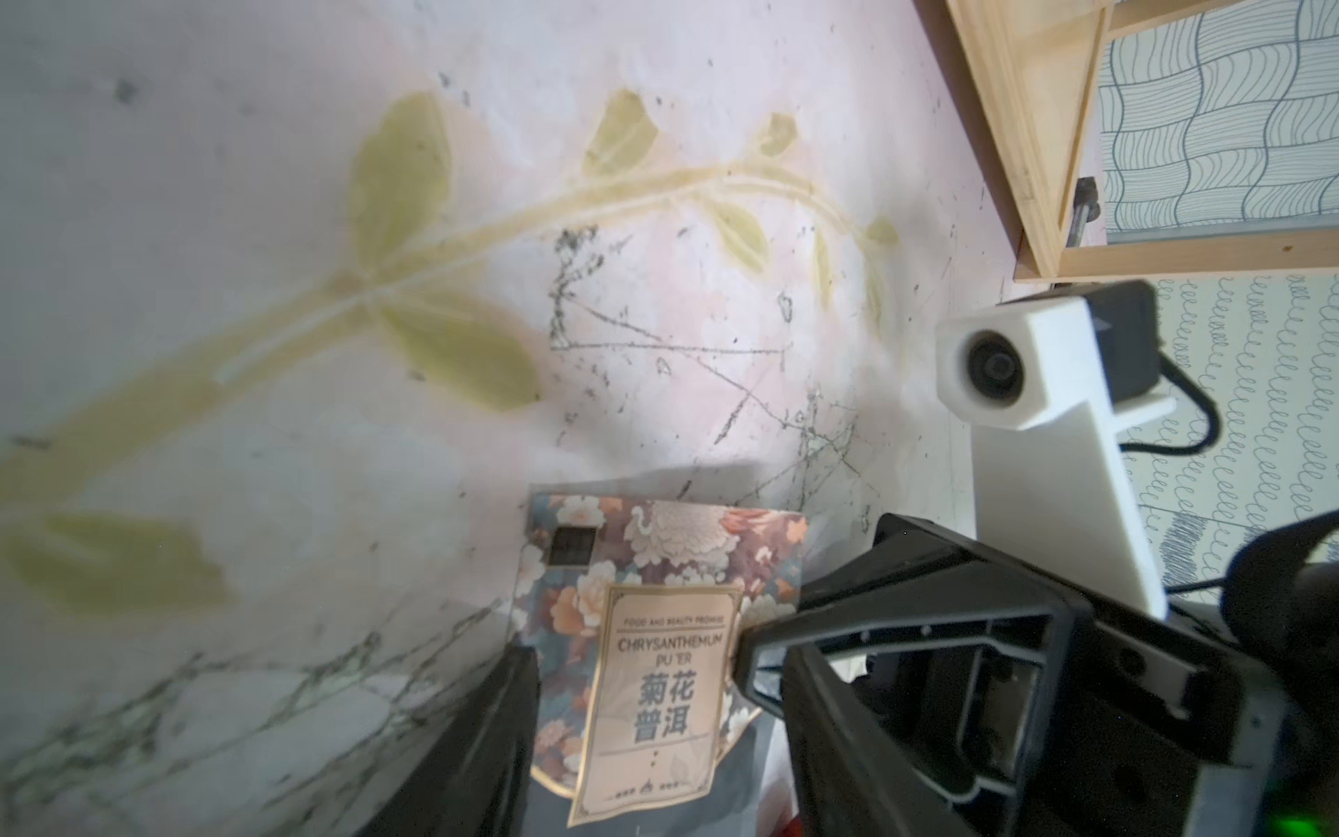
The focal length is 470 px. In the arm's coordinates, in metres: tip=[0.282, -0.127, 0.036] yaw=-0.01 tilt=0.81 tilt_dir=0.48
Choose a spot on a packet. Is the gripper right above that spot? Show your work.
Packet: at (667, 653)
Spot straight below the gripper: (616, 640)
Offset right in the image ≈ 0.013 m
Offset up in the image ≈ -0.007 m
Image right, in the arm's axes = (cos(yaw), sin(yaw)) = (cos(-0.01), sin(-0.01)) = (1.000, -0.010)
Image up, in the arm's axes = (-sin(yaw), cos(yaw)) = (0.010, 1.000)
Move = offset right × image right + offset up × image up = 0.013 × (1.000, -0.010) + (-0.007) × (0.010, 1.000) = (0.013, -0.007) m
New position = tip + move = (0.282, -0.127) + (0.013, -0.007) = (0.295, -0.134) m
Distance to move = √(0.013² + (-0.007)²) = 0.015 m
Lined up (within 0.02 m)? 0.015 < 0.02, so yes
